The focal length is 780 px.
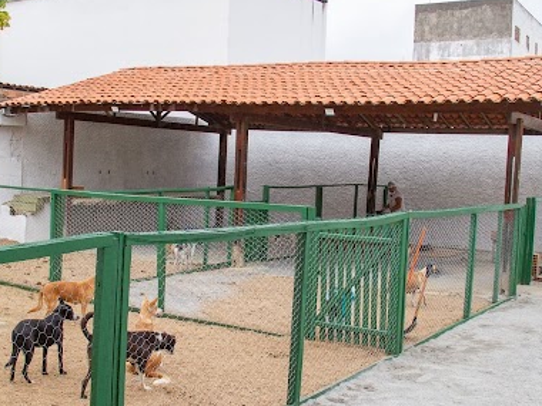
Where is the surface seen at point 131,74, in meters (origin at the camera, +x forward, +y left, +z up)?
(17.37, 3.10, 2.86)

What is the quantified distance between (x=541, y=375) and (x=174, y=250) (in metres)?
4.86

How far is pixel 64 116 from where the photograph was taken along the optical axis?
1491 centimetres

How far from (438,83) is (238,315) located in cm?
659

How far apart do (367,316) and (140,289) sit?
2.83 m

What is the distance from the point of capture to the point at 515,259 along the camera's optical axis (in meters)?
10.3

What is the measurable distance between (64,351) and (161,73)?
11210mm

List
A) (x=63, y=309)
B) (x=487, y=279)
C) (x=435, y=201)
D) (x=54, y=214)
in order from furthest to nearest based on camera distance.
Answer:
(x=435, y=201), (x=487, y=279), (x=54, y=214), (x=63, y=309)

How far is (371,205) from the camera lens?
16.2 meters

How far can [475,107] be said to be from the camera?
1158 centimetres

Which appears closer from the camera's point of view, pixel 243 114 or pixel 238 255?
pixel 238 255

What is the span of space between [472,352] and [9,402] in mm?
4106

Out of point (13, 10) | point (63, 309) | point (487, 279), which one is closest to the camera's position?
point (63, 309)

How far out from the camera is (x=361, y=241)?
278 inches

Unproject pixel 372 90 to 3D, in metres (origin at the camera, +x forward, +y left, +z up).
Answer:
(13.12, -1.70, 1.88)

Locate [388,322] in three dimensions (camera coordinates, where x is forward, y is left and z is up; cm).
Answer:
(705, -106, -108)

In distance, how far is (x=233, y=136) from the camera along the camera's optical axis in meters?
19.7

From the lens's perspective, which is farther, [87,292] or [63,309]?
[87,292]

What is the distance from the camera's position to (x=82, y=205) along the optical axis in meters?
14.5

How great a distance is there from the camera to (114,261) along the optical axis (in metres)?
3.63

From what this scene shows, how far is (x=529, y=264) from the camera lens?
11786mm

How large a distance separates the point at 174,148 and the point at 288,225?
14.3 meters

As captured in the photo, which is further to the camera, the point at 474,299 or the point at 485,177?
the point at 485,177
